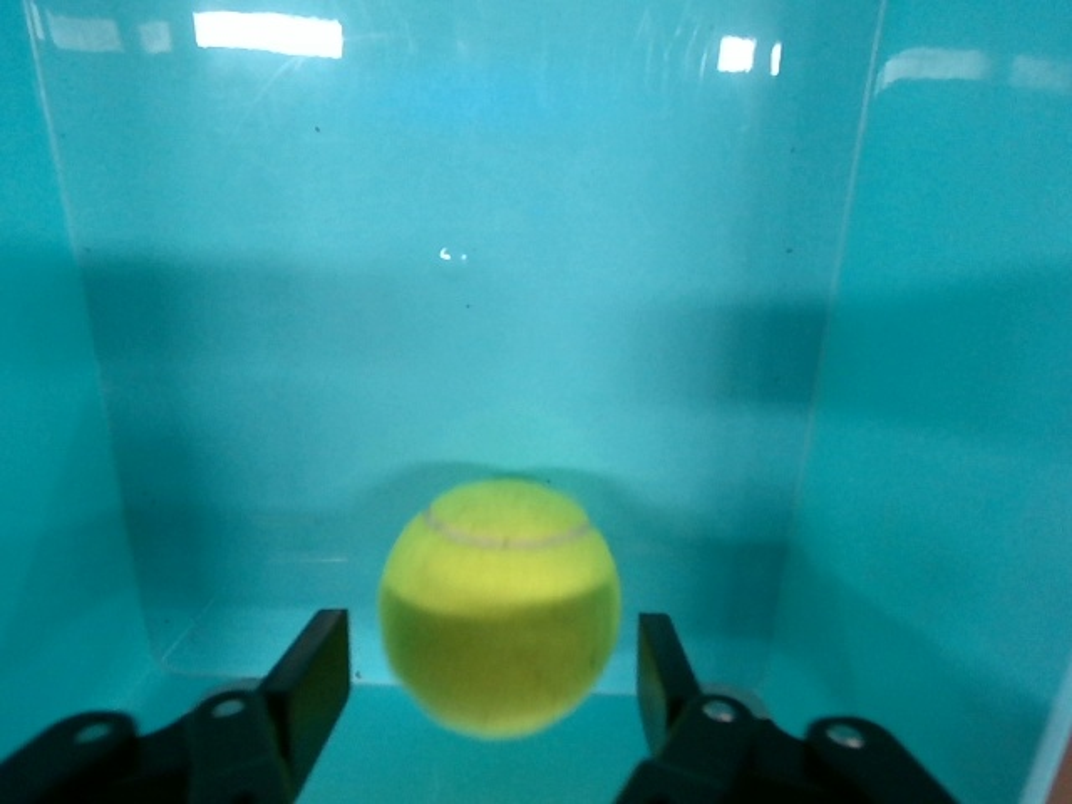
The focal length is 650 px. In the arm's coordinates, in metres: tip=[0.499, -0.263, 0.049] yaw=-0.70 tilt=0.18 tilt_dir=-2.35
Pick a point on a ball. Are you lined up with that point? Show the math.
Ball: at (498, 608)
Going straight down, the gripper lands at: (500, 616)
Offset right in the image ≈ -0.001 m
Offset up in the image ≈ 0.002 m
Image right, in the arm's axes = (cos(yaw), sin(yaw)) = (cos(-0.70), sin(-0.70)) = (0.765, -0.644)
Image up, in the arm's axes = (-sin(yaw), cos(yaw)) = (0.644, 0.765)
Move = offset right * image right + offset up * image up = -0.001 * (0.765, -0.644) + 0.002 * (0.644, 0.765) = (0.001, 0.002) m
Goal = tip + move = (0.499, -0.263) + (0.001, 0.002) = (0.500, -0.261) m
Length of the move = sqrt(0.001^2 + 0.002^2) = 0.002 m
Lined up (within 0.02 m)? 0.002 < 0.02, so yes
